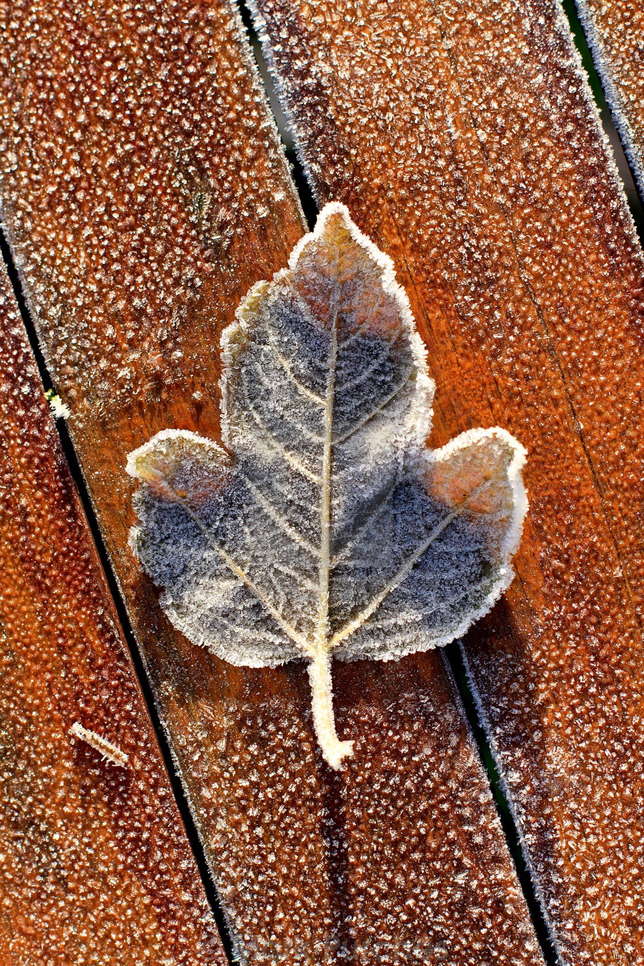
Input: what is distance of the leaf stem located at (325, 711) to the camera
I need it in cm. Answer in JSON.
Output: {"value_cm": 12.0}
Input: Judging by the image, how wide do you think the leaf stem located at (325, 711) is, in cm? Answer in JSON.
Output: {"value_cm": 0.3}
